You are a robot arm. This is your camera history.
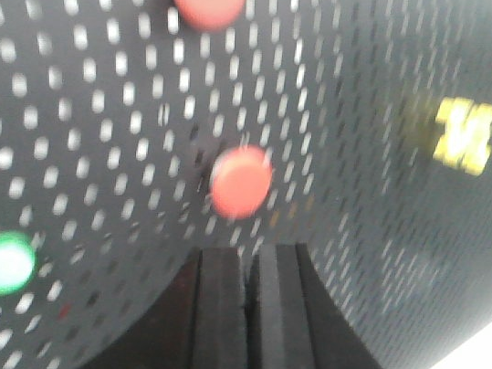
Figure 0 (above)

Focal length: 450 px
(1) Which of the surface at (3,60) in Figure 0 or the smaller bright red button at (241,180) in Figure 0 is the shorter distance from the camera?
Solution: surface at (3,60) in Figure 0
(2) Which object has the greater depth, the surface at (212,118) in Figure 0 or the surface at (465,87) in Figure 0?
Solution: surface at (465,87) in Figure 0
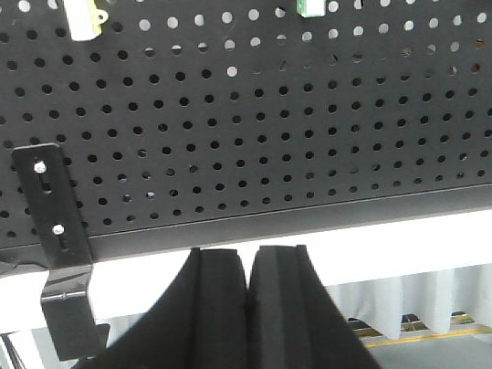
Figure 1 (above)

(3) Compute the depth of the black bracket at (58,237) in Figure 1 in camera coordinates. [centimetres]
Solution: 30.2
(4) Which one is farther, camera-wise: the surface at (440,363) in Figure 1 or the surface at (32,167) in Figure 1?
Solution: surface at (440,363) in Figure 1
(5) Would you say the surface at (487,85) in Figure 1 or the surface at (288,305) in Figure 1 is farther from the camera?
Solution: surface at (487,85) in Figure 1
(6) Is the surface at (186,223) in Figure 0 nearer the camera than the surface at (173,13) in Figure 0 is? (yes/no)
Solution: No
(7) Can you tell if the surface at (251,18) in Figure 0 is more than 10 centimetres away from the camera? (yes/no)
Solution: Yes
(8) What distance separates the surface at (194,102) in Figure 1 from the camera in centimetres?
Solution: 27.8
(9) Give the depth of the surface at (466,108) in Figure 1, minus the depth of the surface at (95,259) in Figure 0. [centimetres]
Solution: 5.0
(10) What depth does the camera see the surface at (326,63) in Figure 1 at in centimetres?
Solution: 27.7
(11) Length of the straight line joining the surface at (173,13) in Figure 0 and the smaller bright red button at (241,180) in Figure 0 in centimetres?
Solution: 9.7
